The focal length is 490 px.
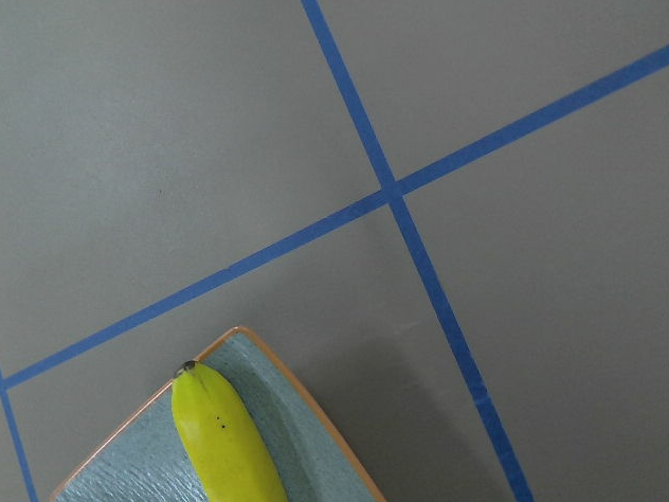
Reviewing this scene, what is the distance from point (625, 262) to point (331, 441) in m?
0.187

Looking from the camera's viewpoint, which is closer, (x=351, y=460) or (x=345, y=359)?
(x=351, y=460)

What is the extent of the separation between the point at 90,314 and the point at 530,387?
1.123 ft

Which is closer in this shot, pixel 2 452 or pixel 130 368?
pixel 130 368

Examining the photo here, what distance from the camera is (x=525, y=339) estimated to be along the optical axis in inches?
11.25

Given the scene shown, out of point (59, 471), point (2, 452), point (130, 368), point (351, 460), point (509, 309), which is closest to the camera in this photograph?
point (351, 460)

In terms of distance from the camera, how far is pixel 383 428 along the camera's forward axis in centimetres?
31.7

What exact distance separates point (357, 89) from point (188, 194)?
0.149 m

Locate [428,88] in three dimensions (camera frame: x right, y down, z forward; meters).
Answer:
(0.058, -0.101, 0.305)

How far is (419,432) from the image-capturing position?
309mm

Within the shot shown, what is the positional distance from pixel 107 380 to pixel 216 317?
12.2 cm

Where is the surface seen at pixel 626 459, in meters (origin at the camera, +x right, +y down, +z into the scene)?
(0.159, 0.114, 0.267)

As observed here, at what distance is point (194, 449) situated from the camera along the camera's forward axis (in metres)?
0.273

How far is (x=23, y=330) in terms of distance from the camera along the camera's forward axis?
440 mm

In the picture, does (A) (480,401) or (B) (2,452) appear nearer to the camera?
(A) (480,401)

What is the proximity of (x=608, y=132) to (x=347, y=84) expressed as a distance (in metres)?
0.158

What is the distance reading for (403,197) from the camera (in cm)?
31.2

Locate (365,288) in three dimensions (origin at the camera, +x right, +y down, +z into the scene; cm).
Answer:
(2.0, 2.5, 32.1)

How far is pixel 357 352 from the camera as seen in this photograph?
1.062ft

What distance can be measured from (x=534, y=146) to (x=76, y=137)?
1.175 ft

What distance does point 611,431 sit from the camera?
0.270m

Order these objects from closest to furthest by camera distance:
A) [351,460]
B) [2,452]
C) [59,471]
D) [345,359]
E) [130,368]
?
[351,460] < [345,359] < [130,368] < [59,471] < [2,452]

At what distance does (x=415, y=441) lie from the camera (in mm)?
310
